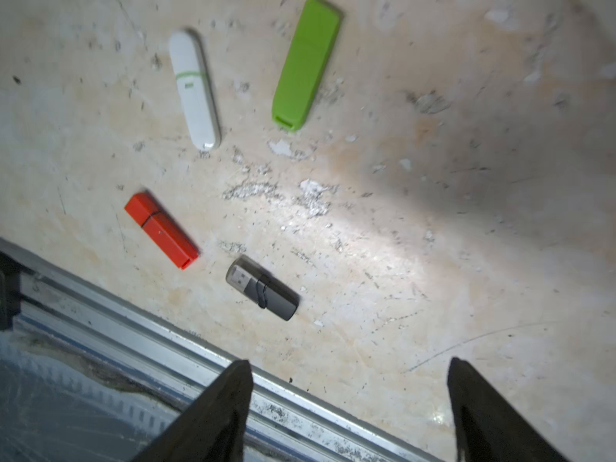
What left-right shift would put the TCP in line with the metal rail at <122, 321>? Report lengths in centimeters. Tell me briefly.
19.1 cm left, approximately.
What is the projected distance from the fingertips to the metal rail at <122, 321> along the approach direction? Report lengths in centimeters. Tell me briefly.
Something like 10.5 cm.
